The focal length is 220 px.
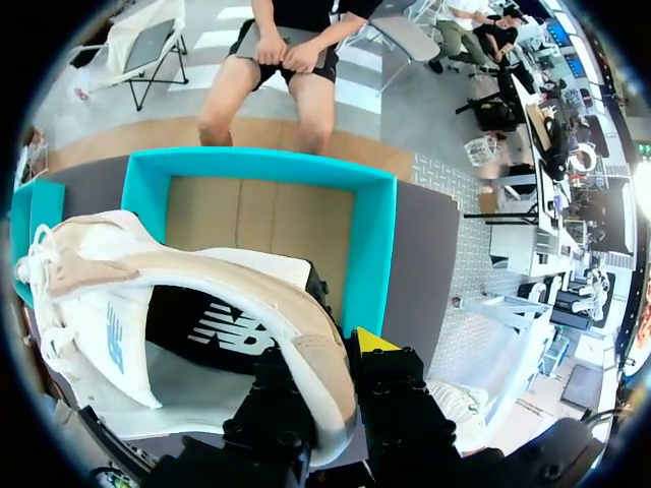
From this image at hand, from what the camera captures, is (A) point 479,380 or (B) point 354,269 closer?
(B) point 354,269

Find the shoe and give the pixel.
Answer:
[123,305]

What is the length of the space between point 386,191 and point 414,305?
320 millimetres

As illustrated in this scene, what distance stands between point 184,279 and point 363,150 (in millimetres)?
1310

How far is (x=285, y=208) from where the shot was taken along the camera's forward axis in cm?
36.3

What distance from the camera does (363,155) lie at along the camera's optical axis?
120.8cm

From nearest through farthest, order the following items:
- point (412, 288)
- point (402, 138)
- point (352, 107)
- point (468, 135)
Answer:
point (412, 288) → point (352, 107) → point (402, 138) → point (468, 135)

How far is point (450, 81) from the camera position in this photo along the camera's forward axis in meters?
1.441

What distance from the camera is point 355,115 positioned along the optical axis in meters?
1.179

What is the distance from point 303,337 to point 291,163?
0.766ft

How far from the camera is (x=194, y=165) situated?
23.8 cm

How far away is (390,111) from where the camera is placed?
4.123ft

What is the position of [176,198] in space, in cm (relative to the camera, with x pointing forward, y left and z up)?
(29.1, 29.1, 9.1)

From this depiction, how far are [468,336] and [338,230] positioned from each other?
7.001ft

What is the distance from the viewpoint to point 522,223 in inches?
52.27

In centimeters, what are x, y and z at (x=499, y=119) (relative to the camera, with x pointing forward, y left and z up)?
(135.3, -155.7, 127.7)

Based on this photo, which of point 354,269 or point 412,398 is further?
point 354,269

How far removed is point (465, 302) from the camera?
1.532 meters
